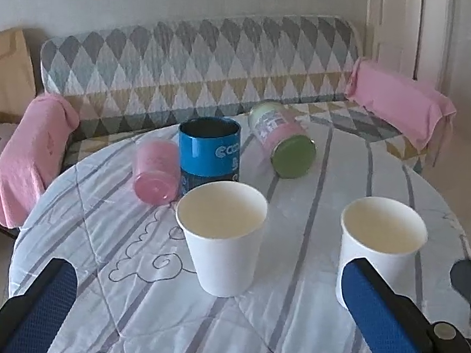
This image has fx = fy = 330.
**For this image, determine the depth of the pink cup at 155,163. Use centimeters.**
About 38.6 cm.

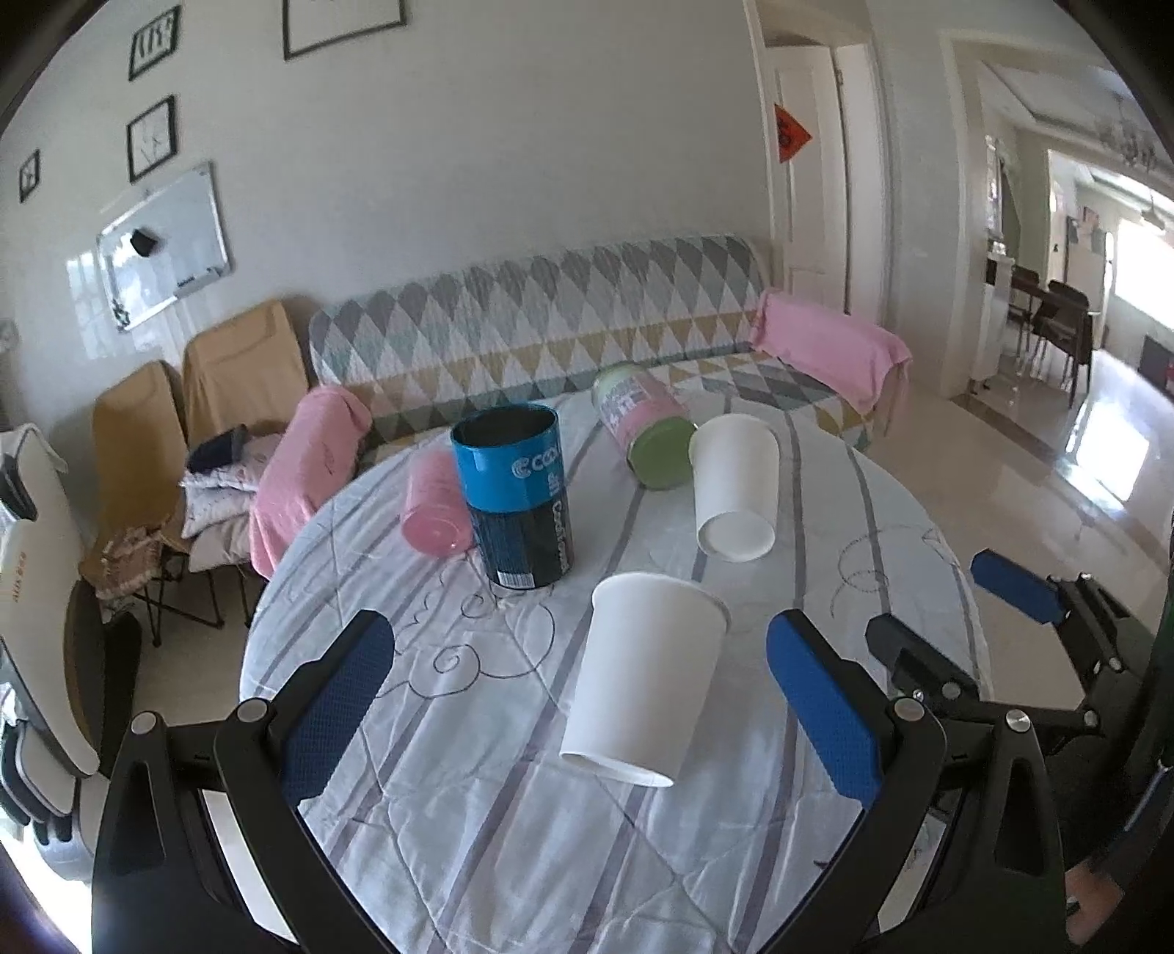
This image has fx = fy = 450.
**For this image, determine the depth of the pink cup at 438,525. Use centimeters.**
About 30.7 cm.

